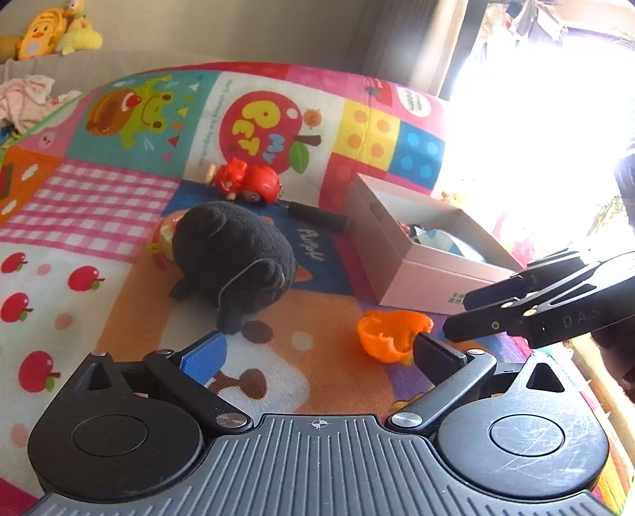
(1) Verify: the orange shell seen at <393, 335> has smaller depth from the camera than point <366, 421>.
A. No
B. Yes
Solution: A
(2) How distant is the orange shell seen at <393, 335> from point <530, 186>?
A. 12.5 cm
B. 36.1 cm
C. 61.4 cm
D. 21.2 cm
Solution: C
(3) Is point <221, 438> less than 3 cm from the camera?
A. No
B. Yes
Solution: A
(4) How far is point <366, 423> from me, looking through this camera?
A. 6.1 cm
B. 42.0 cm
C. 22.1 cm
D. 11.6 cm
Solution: A
